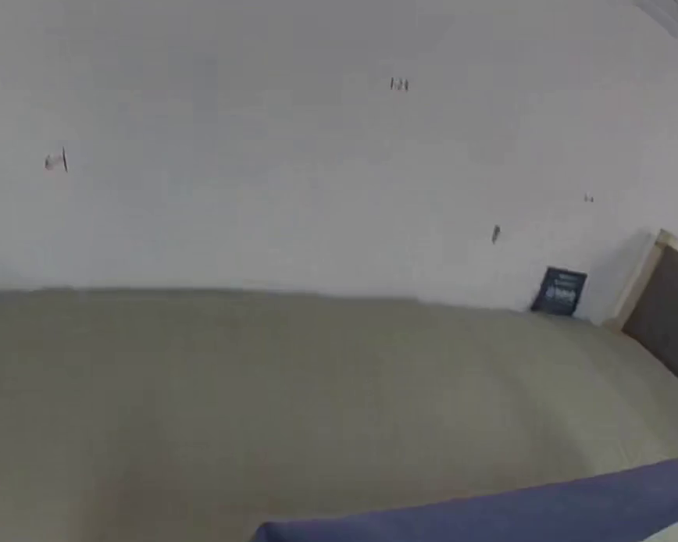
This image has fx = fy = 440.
Which lies at the greater depth: pixel x=472, y=430 or pixel x=67, y=270?
=> Pixel x=67, y=270, by depth.
Next, the distance between pixel x=67, y=270 and pixel x=467, y=479.
=> Best guess: 86.2 centimeters.
Between pixel x=80, y=173 and pixel x=84, y=21, how far is it?
=> Straight line: 29.6 centimeters.
Is pixel x=560, y=101 at a shallower depth than pixel x=80, y=173?
=> no
From the camera, how far is pixel x=467, y=479?
=> Depth: 58.3 centimeters.
Tell me the distance between the camera and pixel x=84, y=21.
=> 63.4 centimeters or so.
Not the pixel distance, the real one: how far is pixel x=560, y=101 from pixel x=472, y=430?
=> 78.1 centimeters
what depth is pixel x=69, y=137 at
=> It's 71.7 centimeters away.
